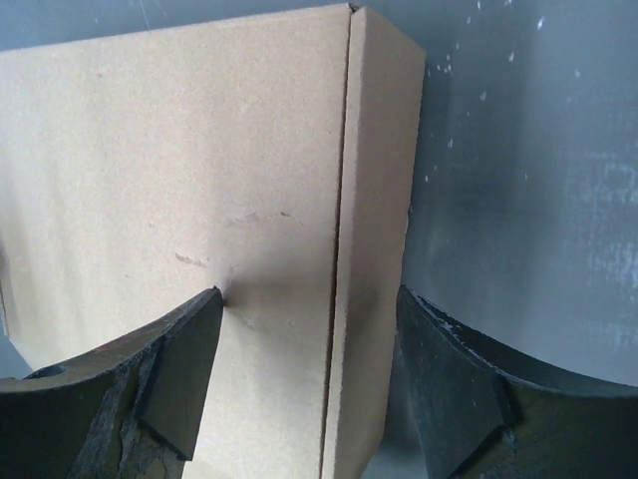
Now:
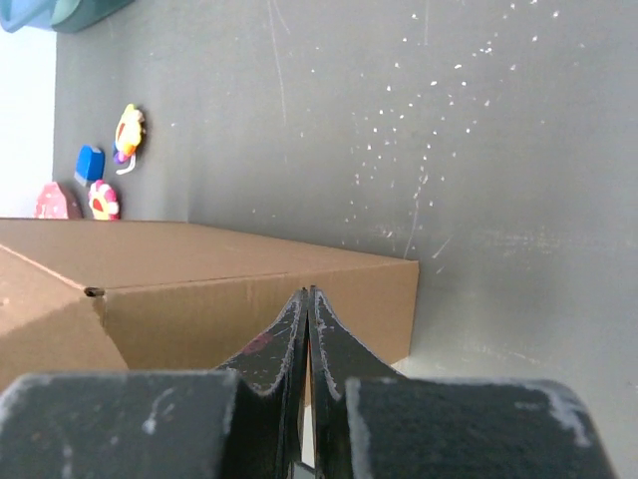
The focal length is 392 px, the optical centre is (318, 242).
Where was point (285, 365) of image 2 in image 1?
on the gripper
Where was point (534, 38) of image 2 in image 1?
[511, 57]
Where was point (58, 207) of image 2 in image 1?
out of view
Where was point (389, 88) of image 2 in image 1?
hidden
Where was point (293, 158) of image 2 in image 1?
hidden
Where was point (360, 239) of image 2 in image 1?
hidden
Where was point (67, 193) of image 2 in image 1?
out of view
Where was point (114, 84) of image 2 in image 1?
out of view
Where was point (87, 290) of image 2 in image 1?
moved
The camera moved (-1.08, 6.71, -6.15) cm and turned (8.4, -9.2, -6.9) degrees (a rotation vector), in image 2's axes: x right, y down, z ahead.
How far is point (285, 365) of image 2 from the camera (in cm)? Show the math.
In image 1: it moves with the camera, so can't triangulate
Depth by eye ≈ 8.0 cm
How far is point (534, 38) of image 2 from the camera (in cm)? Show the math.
In image 1: (511, 57)
Lens distortion: small
With the camera's turn undone = (511, 57) rotated by (-8.4, 9.2, 6.9) degrees = (602, 137)
Shift in y = 137 − 38 = 99 px
Pixels from centre = 137 − 242 = -105 px
Depth = (focal length × move down − pixels from centre × move ahead) / shift = (392 × 6.71 − (-105) × (-6.15)) / 99 = (2630.32 − 645.75) / 99 = 1984.57 / 99 = 20.0 cm
